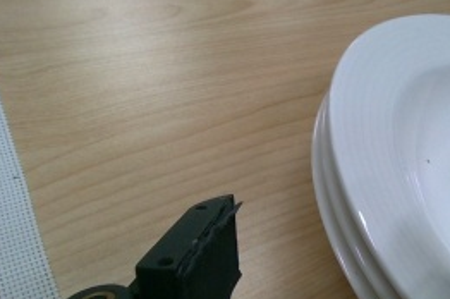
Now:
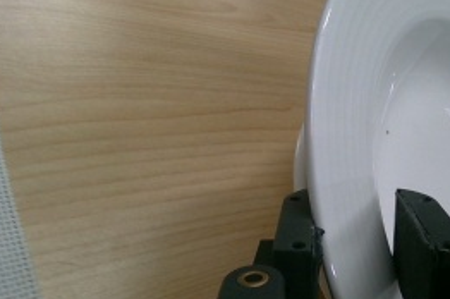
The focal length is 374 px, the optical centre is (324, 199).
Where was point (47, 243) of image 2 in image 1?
[78, 289]
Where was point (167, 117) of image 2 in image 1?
[188, 136]
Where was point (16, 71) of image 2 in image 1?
[42, 130]
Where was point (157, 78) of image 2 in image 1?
[174, 98]
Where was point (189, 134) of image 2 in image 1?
[212, 147]
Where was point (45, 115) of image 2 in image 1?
[70, 165]
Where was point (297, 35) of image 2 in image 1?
[325, 9]
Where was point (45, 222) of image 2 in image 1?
[75, 268]
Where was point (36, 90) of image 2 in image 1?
[61, 142]
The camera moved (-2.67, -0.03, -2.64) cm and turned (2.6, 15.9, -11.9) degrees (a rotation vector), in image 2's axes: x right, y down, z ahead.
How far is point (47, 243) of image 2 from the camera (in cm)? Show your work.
Same point in image 1: (78, 289)
Lens distortion: small
Without the rotation = (78, 289) rotated by (-2.6, -15.9, 11.9) degrees = (-135, 254)
Shift in x = -135 - 47 = -182 px
Pixels from centre = -135 - 324 = -459 px
Depth = (focal length · move right - pixels from centre · move ahead) / shift = (374 · (-2.67) - (-459) · (-2.64)) / (-182) = (-998.58 - 1211.76) / (-182) = -2210.34 / (-182) = 12.1 cm
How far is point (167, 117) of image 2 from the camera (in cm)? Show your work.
Same point in image 1: (188, 136)
Lens distortion: small
Without the rotation = (188, 136) rotated by (-2.6, -15.9, 11.9) degrees = (74, 103)
Shift in x = 74 - 167 = -93 px
Pixels from centre = 74 - 324 = -250 px
Depth = (focal length · move right - pixels from centre · move ahead) / shift = (374 · (-2.67) - (-250) · (-2.64)) / (-93) = (-998.58 - 660) / (-93) = -1658.58 / (-93) = 17.8 cm
